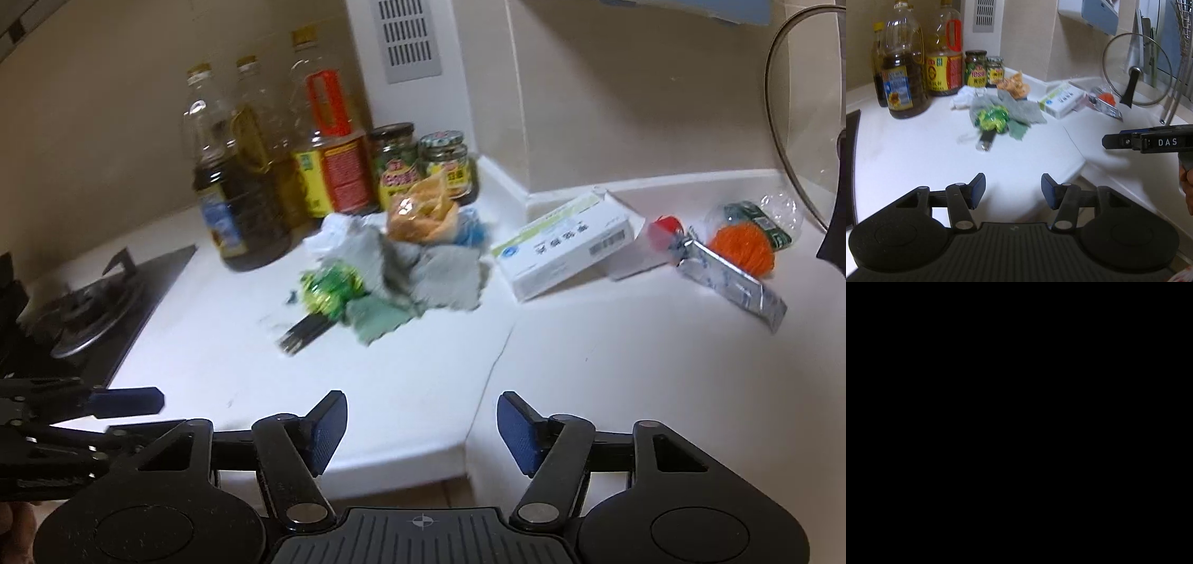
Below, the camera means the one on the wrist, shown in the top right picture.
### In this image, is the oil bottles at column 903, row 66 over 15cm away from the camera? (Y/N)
Y

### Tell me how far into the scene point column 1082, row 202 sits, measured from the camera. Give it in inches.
Close to 3.3in.

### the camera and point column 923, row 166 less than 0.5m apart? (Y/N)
Y

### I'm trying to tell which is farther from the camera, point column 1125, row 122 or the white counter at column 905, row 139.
It's point column 1125, row 122.

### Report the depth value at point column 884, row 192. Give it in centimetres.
I'd say 18.0cm.

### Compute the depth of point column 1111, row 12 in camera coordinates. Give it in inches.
14.4in, roughly.

